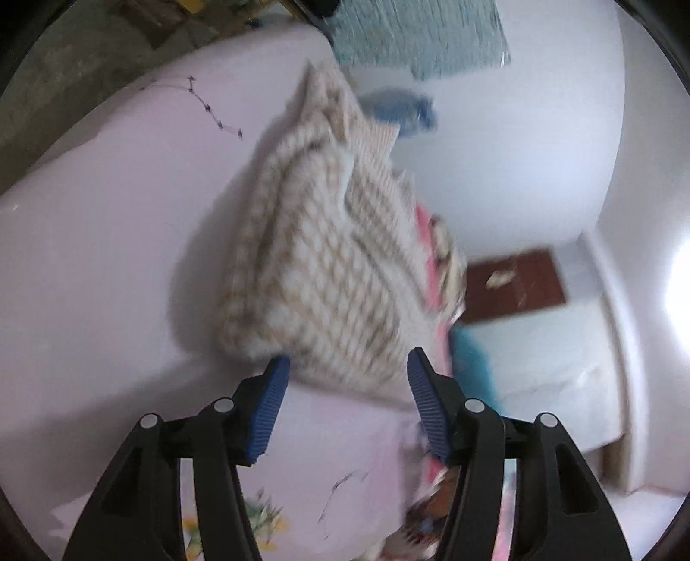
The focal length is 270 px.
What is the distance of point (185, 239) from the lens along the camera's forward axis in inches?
3.86

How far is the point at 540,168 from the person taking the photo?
62.63 inches

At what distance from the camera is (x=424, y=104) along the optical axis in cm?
128.5

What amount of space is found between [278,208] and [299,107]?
0.530 ft

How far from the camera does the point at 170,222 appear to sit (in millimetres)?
92

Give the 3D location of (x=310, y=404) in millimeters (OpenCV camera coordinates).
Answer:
(-22, 71, 153)

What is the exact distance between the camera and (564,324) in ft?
6.790

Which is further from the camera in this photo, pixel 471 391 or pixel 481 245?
pixel 481 245

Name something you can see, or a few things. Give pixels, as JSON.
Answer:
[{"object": "pale pink bed sheet", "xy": [108, 241]}]

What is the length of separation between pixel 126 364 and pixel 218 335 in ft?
0.144

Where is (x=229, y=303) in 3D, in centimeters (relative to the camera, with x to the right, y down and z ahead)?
(-4.9, 0.6, 10.5)

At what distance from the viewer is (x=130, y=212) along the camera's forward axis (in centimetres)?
7.5

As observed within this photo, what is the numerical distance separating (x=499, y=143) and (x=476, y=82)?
20.89 inches

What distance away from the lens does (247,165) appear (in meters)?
0.140

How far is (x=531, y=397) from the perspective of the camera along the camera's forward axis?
79.43 inches

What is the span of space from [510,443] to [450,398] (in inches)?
1.10

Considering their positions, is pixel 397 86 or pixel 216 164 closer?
pixel 216 164

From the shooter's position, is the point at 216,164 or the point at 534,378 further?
the point at 534,378
